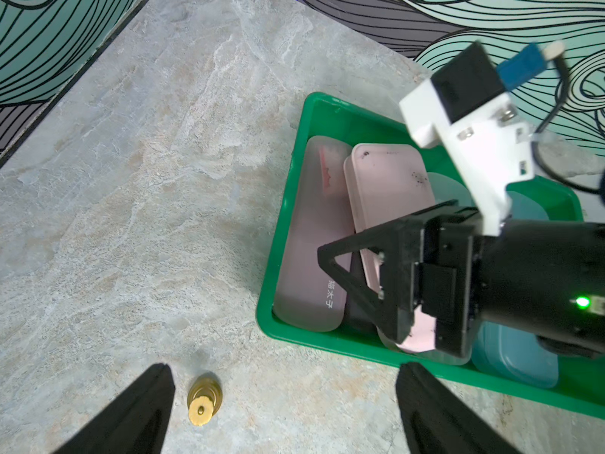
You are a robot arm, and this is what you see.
Is the closest approach of the TCP's axis to the pink pencil case at (387, 188) within 50 millimeters?
Nope
Tell me whether the jaws would still fall short of the pink pencil case at (387, 188) once pushed 500 millimeters along their axis.
Nope
